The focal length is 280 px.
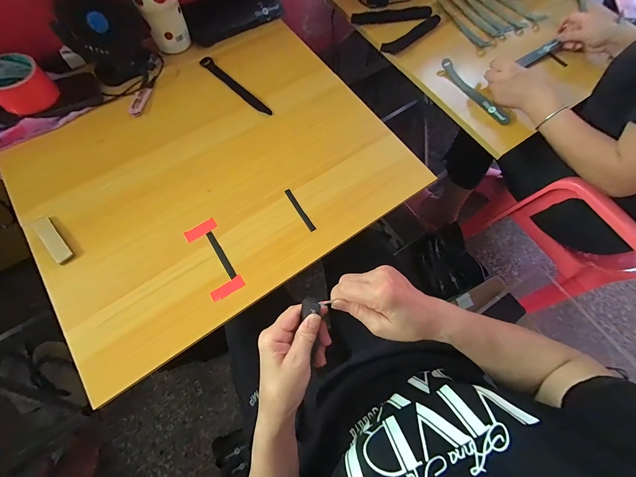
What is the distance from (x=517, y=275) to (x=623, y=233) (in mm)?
539

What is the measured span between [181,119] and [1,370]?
0.908 meters

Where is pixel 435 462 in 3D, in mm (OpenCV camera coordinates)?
(102, 195, 242)

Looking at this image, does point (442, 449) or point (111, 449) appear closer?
point (442, 449)

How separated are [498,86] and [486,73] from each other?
43mm

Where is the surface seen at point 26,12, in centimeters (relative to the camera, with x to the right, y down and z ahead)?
(-48.9, -37.9, 46.6)

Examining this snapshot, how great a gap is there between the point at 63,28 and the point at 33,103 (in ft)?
0.447

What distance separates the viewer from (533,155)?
0.629 m

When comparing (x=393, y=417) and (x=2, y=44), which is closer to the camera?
(x=393, y=417)

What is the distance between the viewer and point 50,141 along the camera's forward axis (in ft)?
1.554

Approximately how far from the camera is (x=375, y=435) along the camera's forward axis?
0.294 metres

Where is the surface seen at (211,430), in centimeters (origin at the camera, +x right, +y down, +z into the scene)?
(-31.0, 55.9, 80.9)

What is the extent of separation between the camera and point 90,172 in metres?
0.460

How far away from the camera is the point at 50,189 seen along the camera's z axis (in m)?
0.439

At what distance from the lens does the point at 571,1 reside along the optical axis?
747mm

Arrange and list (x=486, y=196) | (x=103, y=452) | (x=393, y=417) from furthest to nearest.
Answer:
(x=486, y=196), (x=103, y=452), (x=393, y=417)

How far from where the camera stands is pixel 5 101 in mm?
461

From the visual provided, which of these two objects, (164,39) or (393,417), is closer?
(393,417)

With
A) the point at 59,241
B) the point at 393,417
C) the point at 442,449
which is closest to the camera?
the point at 442,449

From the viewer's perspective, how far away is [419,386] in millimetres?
344

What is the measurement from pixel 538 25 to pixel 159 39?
89.3 centimetres

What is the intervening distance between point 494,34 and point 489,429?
2.803 feet

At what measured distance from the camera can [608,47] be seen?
2.033 ft
